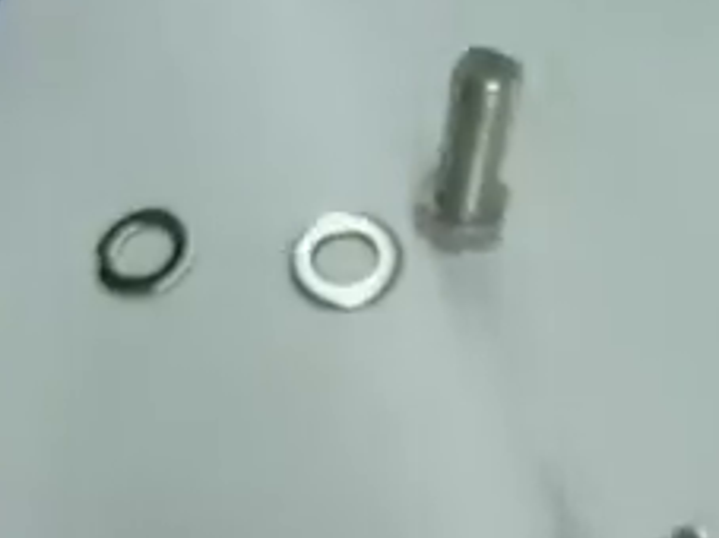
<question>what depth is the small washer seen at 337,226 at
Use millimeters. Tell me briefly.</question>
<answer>The camera sees the small washer seen at 337,226 at a depth of 224 mm.</answer>
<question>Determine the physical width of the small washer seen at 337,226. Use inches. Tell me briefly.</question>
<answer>The small washer seen at 337,226 is roughly 1.3 in across.</answer>
